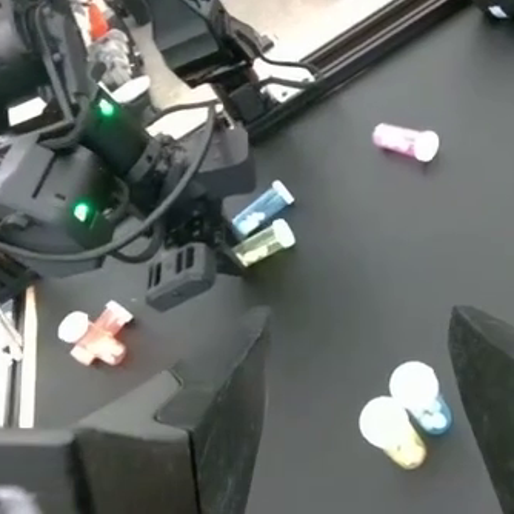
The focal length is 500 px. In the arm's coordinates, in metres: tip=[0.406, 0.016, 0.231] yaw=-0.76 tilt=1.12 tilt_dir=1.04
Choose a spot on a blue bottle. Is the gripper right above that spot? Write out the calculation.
Blue bottle: pixel (260, 208)
Where the gripper would land: below the picture
Error right in the picture ≈ -0.169 m
Error up in the picture ≈ 0.294 m
Picture right, in the arm's axes = (cos(yaw), sin(yaw)) = (cos(-0.76), sin(-0.76)) = (0.725, -0.689)
Picture up, in the arm's axes = (-sin(yaw), cos(yaw)) = (0.689, 0.725)
Move = error right * picture right + error up * picture up = -0.169 * (0.725, -0.689) + 0.294 * (0.689, 0.725) = (0.080, 0.330) m
Target = tip + move = (0.406, 0.016) + (0.080, 0.330) = (0.486, 0.346) m
Length of the move = sqrt(0.080^2 + 0.330^2) = 0.340 m
Lined up (within 0.02 m)? 0.340 >= 0.02, so no
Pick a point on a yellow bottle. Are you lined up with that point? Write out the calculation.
Yellow bottle: pixel (265, 240)
Where the gripper would land: below the picture
Error right in the picture ≈ -0.160 m
Error up in the picture ≈ 0.248 m
Picture right, in the arm's axes = (cos(yaw), sin(yaw)) = (cos(-0.76), sin(-0.76)) = (0.725, -0.689)
Picture up, in the arm's axes = (-sin(yaw), cos(yaw)) = (0.689, 0.725)
Move = error right * picture right + error up * picture up = -0.160 * (0.725, -0.689) + 0.248 * (0.689, 0.725) = (0.055, 0.290) m
Target = tip + move = (0.406, 0.016) + (0.055, 0.290) = (0.461, 0.306) m
Length of the move = sqrt(0.055^2 + 0.290^2) = 0.295 m
Lined up (within 0.02 m)? 0.295 >= 0.02, so no
